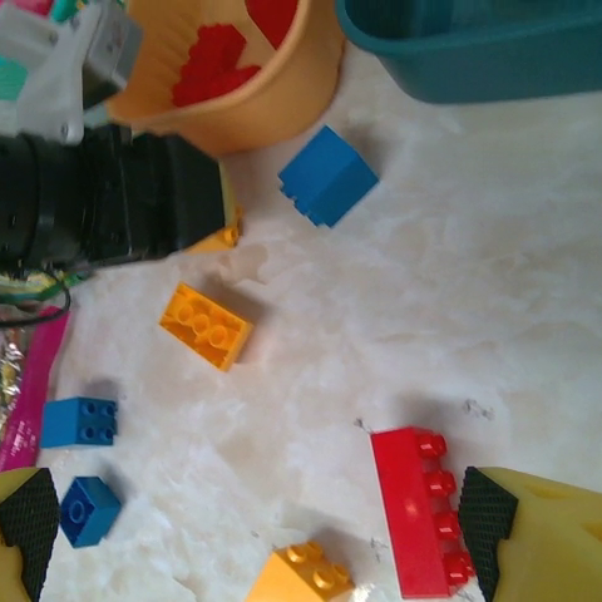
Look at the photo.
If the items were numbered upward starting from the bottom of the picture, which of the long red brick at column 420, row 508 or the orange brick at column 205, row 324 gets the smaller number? the long red brick
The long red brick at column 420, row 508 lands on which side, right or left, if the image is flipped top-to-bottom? right
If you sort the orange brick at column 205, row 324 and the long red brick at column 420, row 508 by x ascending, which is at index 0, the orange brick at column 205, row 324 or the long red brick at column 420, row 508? the orange brick
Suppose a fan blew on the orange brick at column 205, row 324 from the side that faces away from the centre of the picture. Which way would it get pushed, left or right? right
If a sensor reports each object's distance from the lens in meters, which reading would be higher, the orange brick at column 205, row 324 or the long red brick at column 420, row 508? the orange brick
